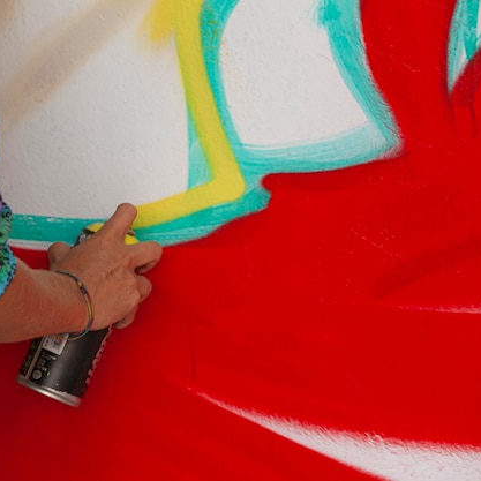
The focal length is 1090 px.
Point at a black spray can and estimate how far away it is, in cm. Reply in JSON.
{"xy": [66, 357], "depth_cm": 111.7}
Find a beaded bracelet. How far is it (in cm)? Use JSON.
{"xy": [87, 305], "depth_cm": 109.0}
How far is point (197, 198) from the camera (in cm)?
119.8
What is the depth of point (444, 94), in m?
1.16
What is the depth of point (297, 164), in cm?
117.8
